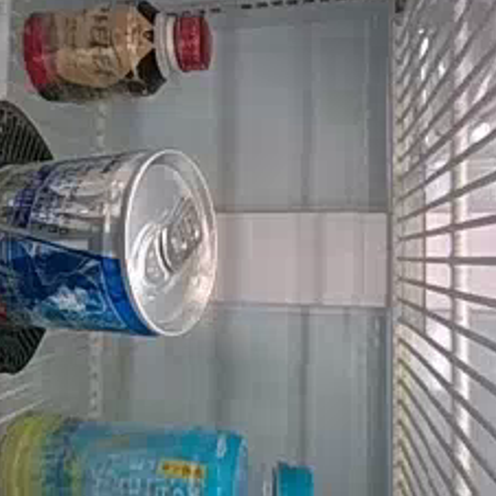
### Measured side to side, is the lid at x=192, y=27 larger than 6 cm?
no

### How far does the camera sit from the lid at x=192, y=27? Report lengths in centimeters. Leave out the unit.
32.0

